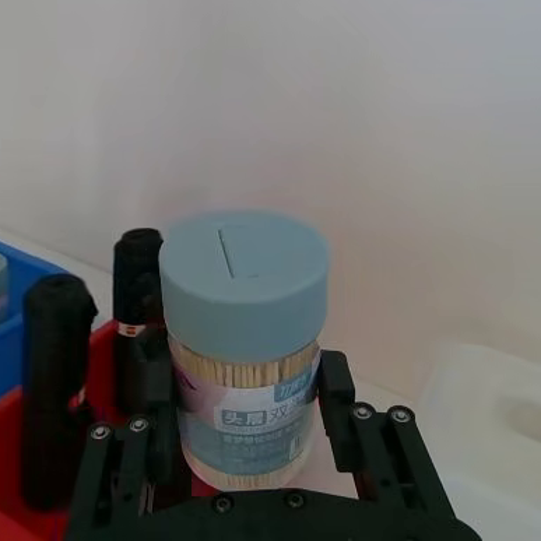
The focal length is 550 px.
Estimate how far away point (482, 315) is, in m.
0.462
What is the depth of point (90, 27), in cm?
57.4
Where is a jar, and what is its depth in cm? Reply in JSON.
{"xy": [243, 274], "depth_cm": 13.9}
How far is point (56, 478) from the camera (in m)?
0.360
